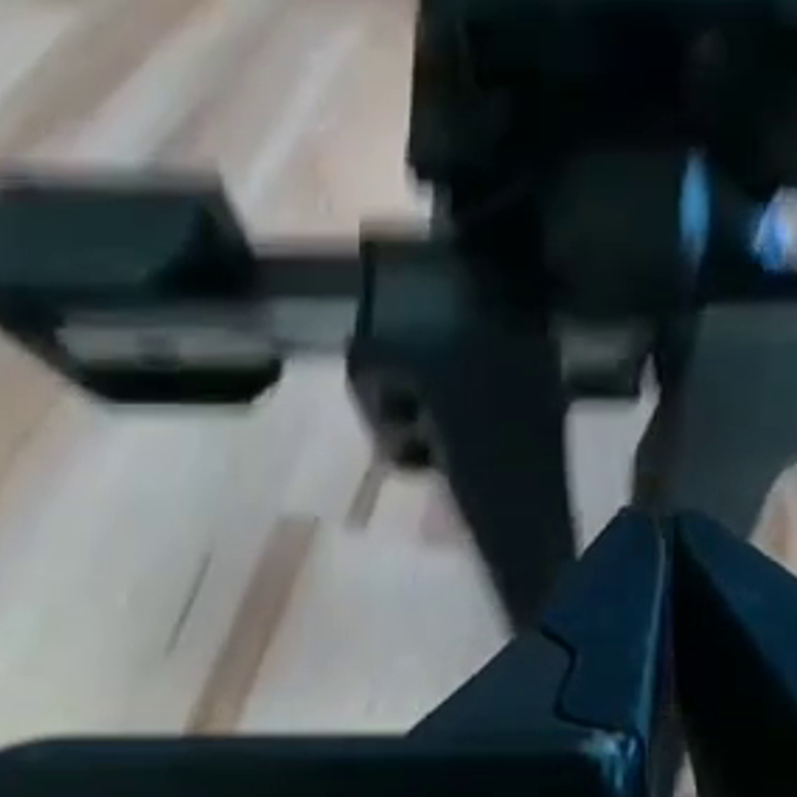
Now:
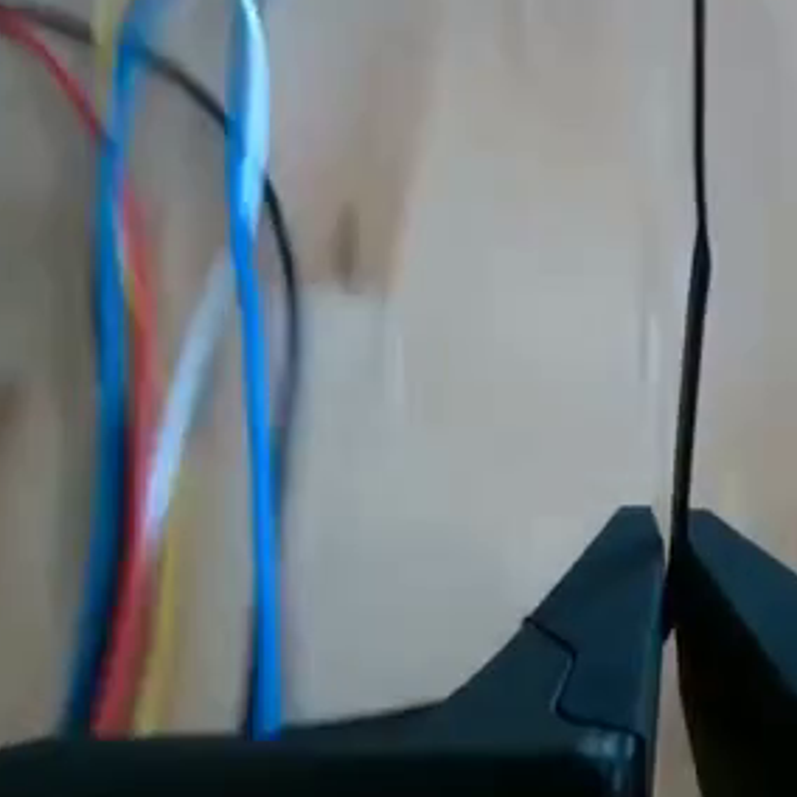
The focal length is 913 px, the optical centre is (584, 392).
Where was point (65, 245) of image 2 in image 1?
hidden
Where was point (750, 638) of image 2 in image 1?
on the gripper
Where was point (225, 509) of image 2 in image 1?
out of view
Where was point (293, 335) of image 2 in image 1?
out of view
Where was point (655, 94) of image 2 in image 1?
out of view
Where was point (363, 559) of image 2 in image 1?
out of view
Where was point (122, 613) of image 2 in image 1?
out of view
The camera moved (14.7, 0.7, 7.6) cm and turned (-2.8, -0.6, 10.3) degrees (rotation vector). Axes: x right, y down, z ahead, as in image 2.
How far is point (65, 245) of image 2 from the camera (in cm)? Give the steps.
Same point in image 1: hidden, so can't triangulate
Depth ≈ 16.5 cm
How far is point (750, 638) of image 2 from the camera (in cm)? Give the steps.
Same point in image 1: it moves with the camera, so can't triangulate
Depth ≈ 7.2 cm
